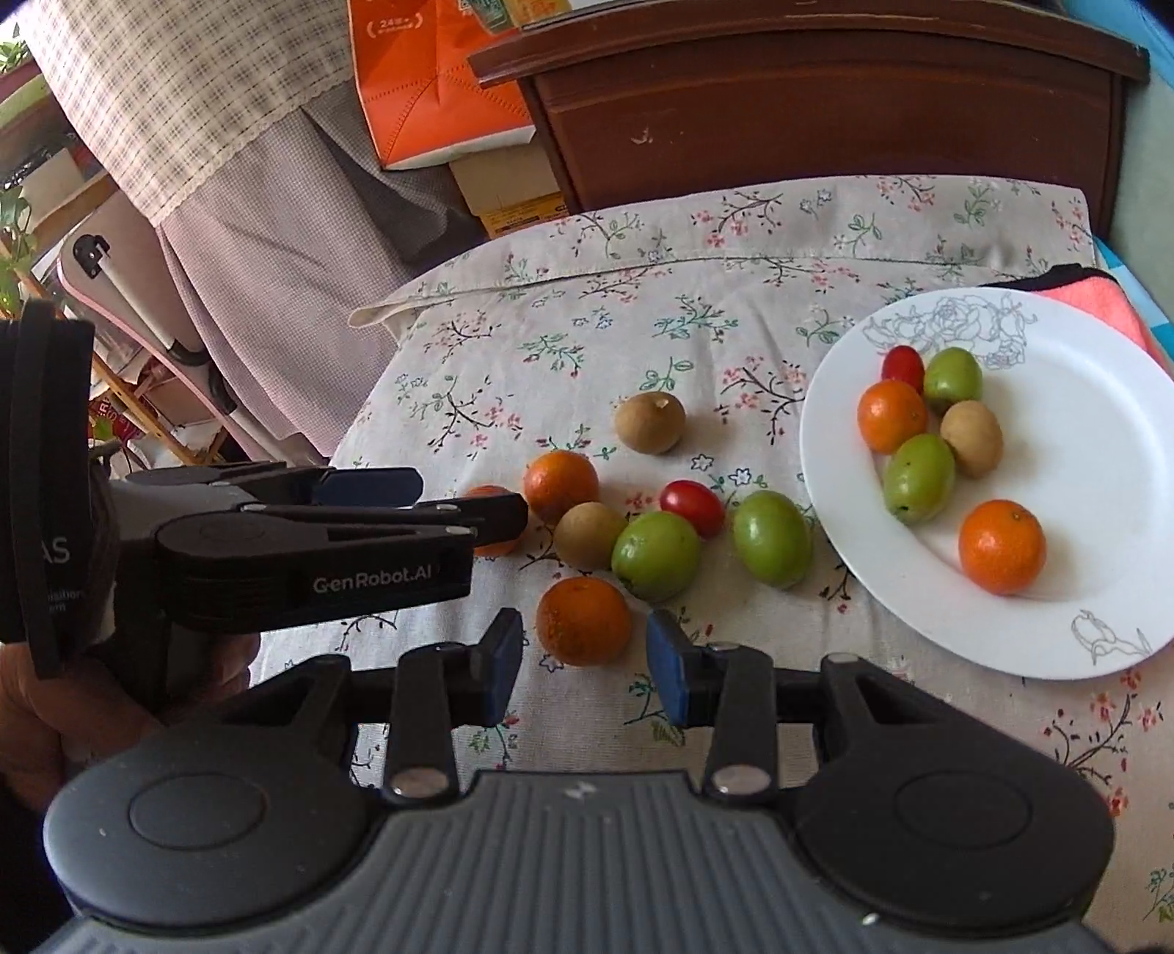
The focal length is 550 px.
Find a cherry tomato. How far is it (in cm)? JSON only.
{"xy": [687, 498], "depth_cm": 20.4}
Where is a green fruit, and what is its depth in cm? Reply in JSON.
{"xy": [772, 534], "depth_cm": 17.6}
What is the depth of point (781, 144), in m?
0.294
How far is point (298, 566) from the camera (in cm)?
11.6
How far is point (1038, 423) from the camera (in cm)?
17.3
